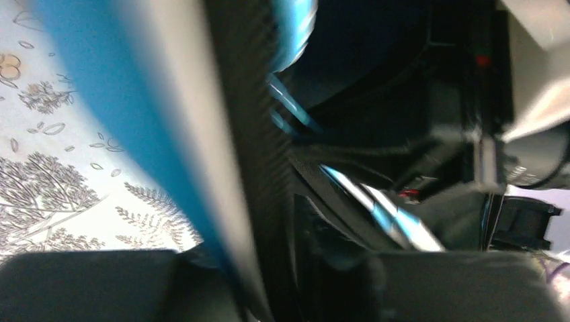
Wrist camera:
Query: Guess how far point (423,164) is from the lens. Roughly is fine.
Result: 130 mm
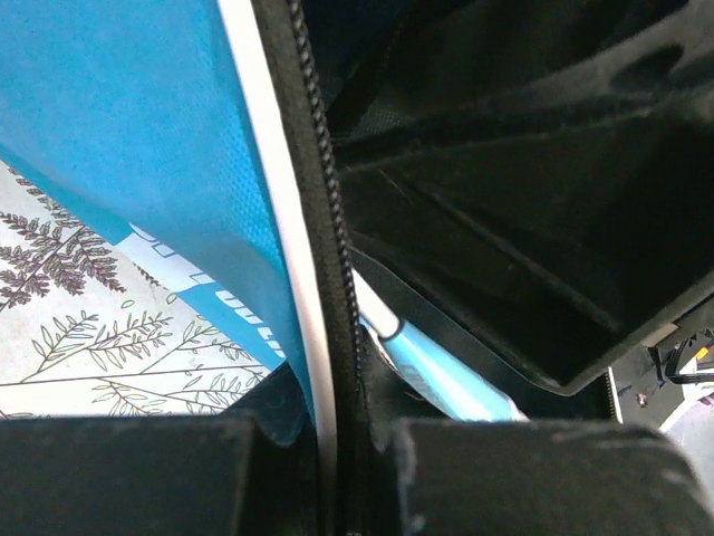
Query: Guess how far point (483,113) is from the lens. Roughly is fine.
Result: 81 mm
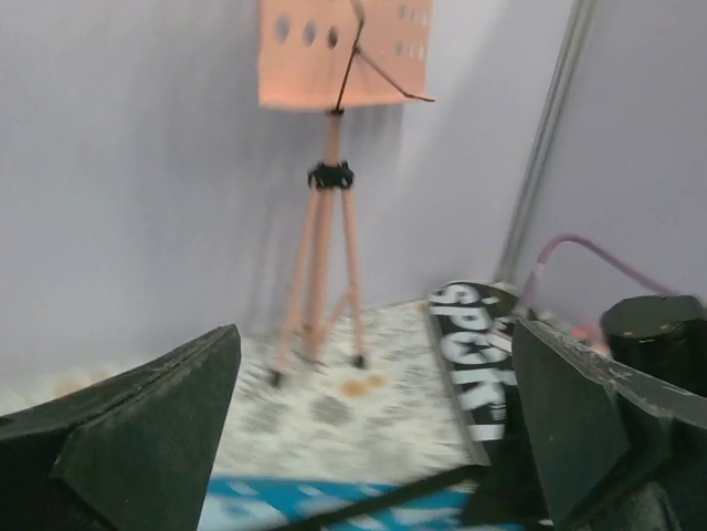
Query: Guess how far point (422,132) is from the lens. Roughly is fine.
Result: 807 mm
